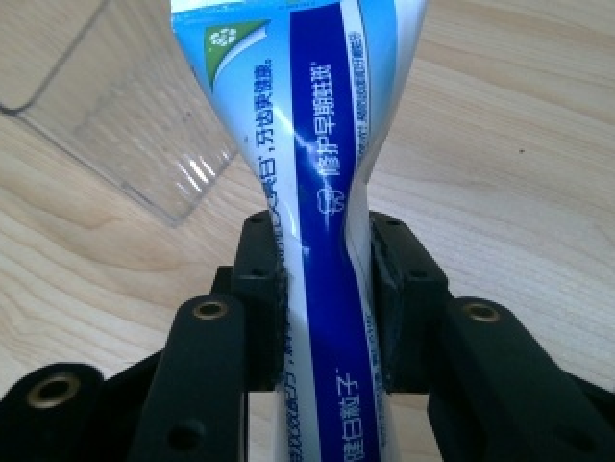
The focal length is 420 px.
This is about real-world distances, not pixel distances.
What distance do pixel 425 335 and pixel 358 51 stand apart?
0.056 meters

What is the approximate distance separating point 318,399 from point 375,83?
0.207 ft

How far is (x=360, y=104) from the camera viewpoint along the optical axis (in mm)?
82

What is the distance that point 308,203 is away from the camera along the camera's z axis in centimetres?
8.3

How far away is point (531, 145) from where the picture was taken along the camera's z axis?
0.662 ft

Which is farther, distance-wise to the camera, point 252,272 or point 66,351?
point 66,351

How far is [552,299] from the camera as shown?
0.580 ft

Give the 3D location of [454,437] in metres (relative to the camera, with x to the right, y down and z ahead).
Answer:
(0.024, 0.034, 0.070)

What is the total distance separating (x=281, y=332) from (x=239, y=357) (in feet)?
0.068

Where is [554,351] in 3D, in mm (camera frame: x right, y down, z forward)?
(98, 48, 170)

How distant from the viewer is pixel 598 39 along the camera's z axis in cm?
21.7

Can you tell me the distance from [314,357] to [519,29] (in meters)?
0.224

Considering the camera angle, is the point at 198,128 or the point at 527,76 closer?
the point at 198,128

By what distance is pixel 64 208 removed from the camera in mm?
225

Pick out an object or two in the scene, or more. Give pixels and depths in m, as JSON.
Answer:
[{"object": "toothpaste tube", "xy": [325, 193], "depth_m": 0.083}]

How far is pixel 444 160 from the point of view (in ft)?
0.671

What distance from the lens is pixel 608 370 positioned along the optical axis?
6.50 inches

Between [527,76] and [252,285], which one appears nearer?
[252,285]
